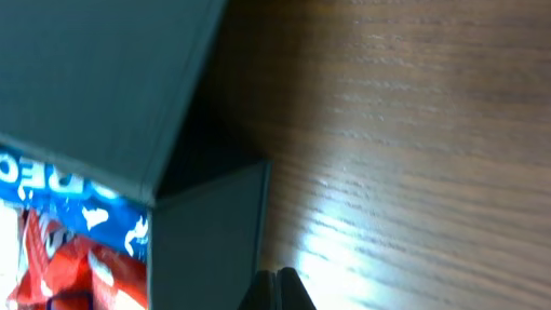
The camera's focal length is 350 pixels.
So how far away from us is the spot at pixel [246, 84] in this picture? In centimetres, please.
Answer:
approximately 18.2 centimetres
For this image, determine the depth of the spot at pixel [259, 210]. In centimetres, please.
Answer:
approximately 18.7 centimetres
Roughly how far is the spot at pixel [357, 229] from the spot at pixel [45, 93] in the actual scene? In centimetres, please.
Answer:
approximately 15.2 centimetres
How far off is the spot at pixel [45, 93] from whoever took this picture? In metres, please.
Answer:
approximately 0.146 metres
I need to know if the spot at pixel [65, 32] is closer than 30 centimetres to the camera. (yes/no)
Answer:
yes
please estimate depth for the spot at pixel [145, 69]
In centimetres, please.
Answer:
approximately 12.6 centimetres
